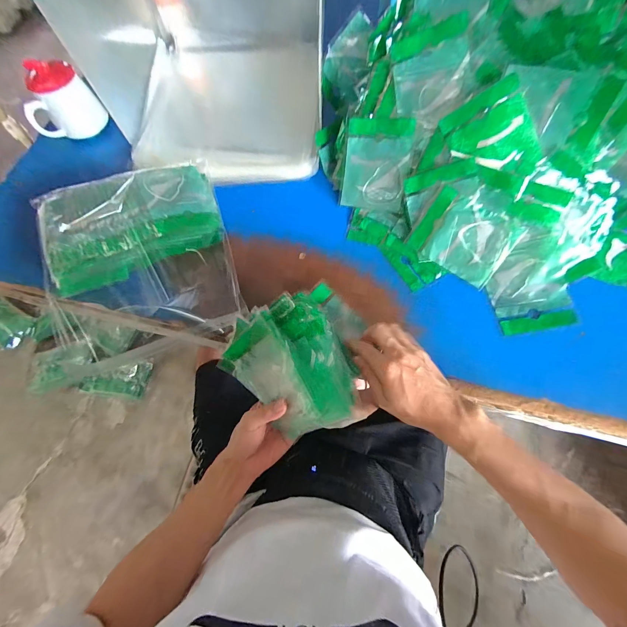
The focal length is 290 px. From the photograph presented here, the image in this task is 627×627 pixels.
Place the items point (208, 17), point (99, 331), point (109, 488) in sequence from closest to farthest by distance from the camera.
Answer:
point (208, 17) < point (109, 488) < point (99, 331)

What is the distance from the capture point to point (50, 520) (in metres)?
0.980

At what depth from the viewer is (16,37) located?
1539mm

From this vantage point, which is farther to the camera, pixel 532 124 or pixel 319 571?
pixel 532 124

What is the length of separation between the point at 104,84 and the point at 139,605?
27.59 inches

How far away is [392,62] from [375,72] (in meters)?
0.027

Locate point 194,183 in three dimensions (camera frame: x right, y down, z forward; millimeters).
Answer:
(-196, -214, 484)

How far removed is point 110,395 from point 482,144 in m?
1.288

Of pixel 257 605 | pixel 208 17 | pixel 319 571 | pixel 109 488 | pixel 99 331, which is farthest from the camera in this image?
pixel 99 331

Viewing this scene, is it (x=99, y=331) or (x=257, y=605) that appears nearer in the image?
(x=257, y=605)

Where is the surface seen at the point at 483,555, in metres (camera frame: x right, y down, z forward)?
(0.506, 0.719, 0.877)

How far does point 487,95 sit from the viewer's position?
40.0 cm

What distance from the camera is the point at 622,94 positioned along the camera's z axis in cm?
38.0

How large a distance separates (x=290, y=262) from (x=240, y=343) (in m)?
0.158

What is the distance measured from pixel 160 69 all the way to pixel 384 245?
0.591 metres

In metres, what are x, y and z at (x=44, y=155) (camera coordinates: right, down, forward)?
(-0.492, -0.290, 0.540)

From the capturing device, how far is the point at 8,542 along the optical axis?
986mm

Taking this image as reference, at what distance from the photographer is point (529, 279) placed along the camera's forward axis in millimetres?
433

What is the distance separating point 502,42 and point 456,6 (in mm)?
89

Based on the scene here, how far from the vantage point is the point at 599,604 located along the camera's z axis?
10.19 inches

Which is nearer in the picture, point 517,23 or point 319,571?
point 319,571

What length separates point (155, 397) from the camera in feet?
3.636

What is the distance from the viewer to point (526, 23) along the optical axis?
0.383 m
